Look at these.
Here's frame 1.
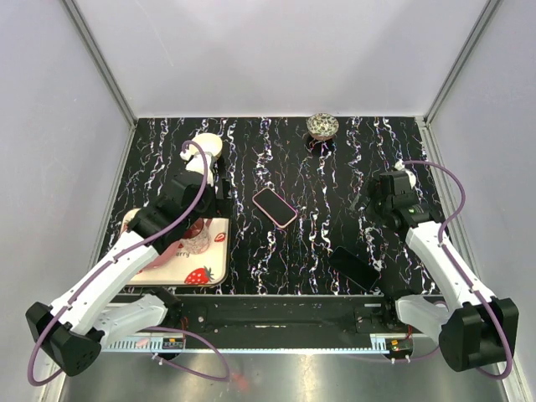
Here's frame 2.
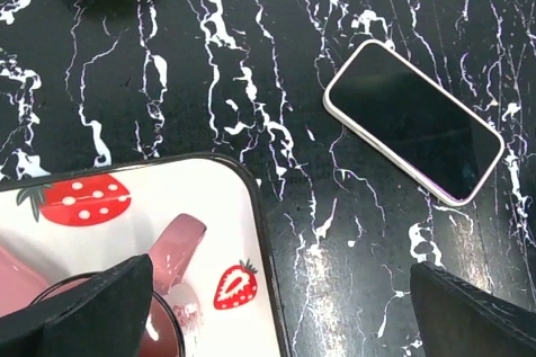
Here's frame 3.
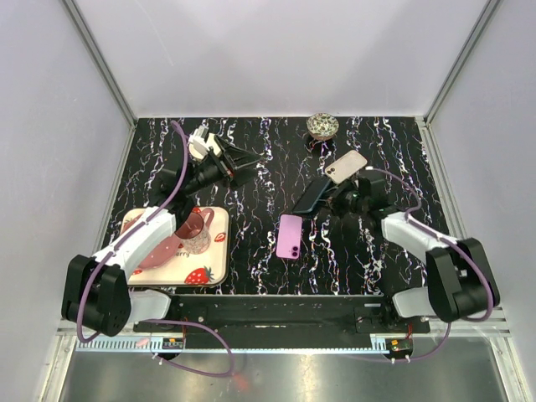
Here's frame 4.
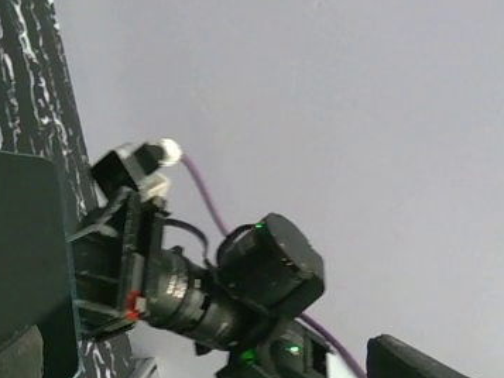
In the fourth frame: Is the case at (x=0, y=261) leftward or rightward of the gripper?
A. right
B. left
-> B.
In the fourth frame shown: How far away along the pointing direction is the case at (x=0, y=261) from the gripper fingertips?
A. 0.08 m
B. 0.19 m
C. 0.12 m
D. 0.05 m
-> C.
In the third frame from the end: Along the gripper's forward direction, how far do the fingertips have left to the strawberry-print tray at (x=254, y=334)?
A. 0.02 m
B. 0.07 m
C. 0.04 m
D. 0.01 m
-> B.
